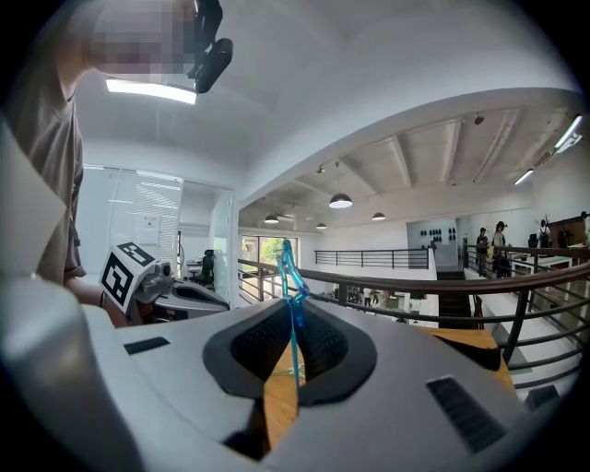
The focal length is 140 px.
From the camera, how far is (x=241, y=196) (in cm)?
247.4

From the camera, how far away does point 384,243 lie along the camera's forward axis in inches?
208.95

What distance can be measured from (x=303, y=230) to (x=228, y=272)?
429.3cm

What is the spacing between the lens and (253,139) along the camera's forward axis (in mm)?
2364

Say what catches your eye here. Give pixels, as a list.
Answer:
- star stick [293,333]

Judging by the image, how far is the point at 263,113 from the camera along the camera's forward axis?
6.500ft

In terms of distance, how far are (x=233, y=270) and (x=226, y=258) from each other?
10.49 inches

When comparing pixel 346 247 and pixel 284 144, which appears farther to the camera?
pixel 346 247

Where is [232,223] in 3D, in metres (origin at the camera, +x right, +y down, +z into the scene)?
(-1.118, -0.177, 2.366)

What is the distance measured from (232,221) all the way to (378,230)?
5.658 m

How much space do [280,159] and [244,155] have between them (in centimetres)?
139.4

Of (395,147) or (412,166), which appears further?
(412,166)

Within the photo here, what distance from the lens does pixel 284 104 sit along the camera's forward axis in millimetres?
1694

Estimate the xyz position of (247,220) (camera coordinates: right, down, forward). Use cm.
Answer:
(-188.8, -50.0, 533.3)

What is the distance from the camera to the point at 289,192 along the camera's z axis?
17.548 ft

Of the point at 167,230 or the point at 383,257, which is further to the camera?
the point at 383,257

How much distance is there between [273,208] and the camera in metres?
5.982

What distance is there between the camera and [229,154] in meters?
2.336
